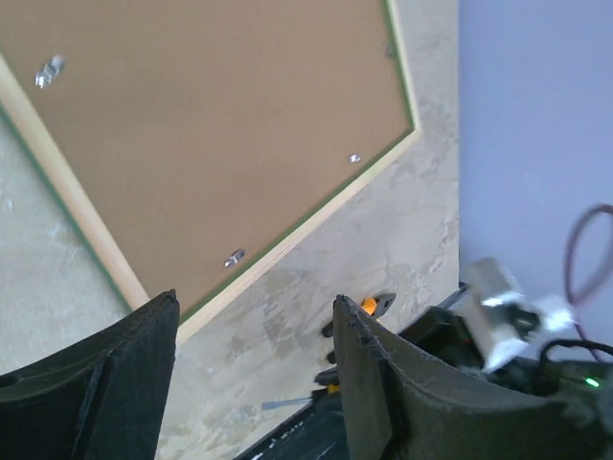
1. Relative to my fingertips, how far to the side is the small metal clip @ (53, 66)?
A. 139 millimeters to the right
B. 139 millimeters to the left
B.
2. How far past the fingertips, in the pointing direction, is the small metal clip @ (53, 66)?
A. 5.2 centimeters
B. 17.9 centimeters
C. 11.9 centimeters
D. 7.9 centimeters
B.
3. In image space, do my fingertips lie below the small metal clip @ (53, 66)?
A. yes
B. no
A.
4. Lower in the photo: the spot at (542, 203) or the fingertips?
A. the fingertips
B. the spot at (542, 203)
A.
